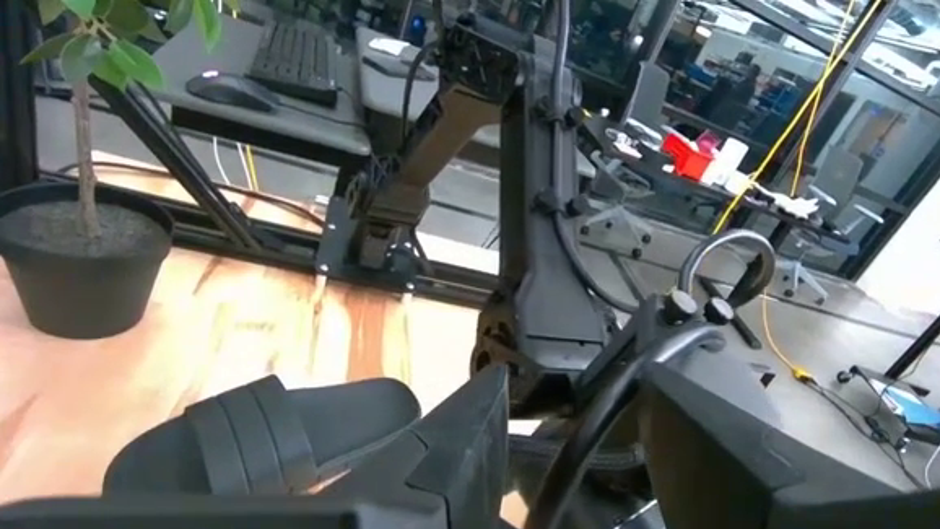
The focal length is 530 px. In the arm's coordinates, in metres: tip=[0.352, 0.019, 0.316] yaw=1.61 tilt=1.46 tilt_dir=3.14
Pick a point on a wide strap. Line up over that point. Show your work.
Wide strap: pixel (254, 445)
Spot straight below the gripper: below the picture
Offset right in the picture ≈ -0.121 m
Offset up in the picture ≈ 0.194 m
Picture right, in the arm's axes = (cos(yaw), sin(yaw)) = (cos(1.61), sin(1.61)) = (-0.039, 0.999)
Picture up, in the arm's axes = (-sin(yaw), cos(yaw)) = (-0.999, -0.039)
Move = offset right × picture right + offset up × picture up = -0.121 × (-0.039, 0.999) + 0.194 × (-0.999, -0.039) = (-0.189, -0.128) m
New position = tip + move = (0.352, 0.019) + (-0.189, -0.128) = (0.163, -0.109) m
Length of the move = √((-0.189)² + (-0.128)²) = 0.228 m
Lined up before the move (within 0.02 m)? 0.228 ≥ 0.02, so no
